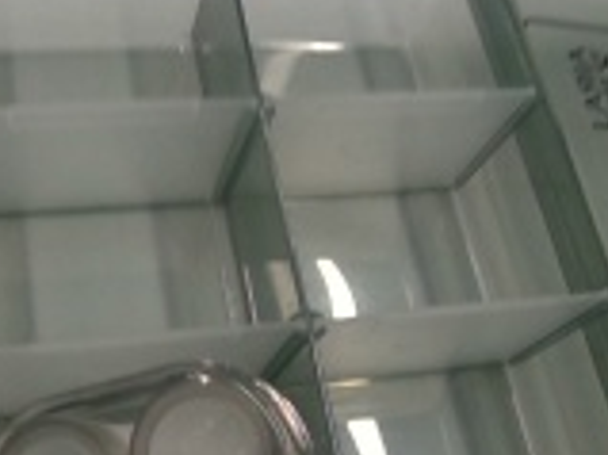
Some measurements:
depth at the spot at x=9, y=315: 17.6 cm
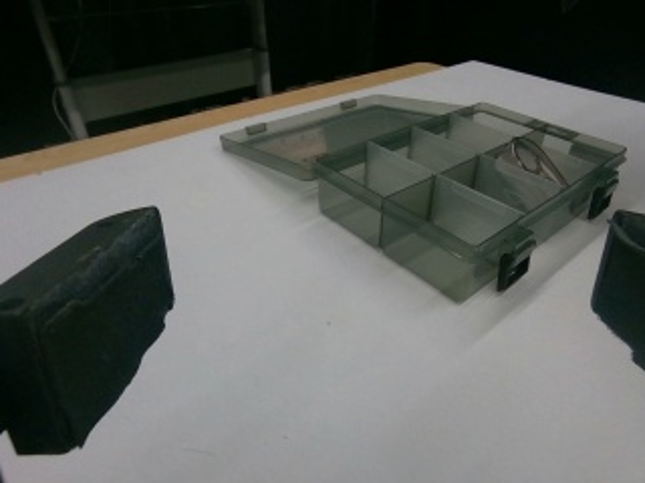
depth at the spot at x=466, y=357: 21.1 cm
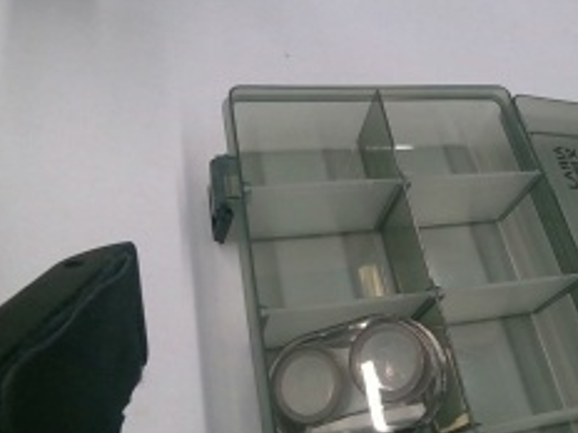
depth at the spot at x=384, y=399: 17.3 cm
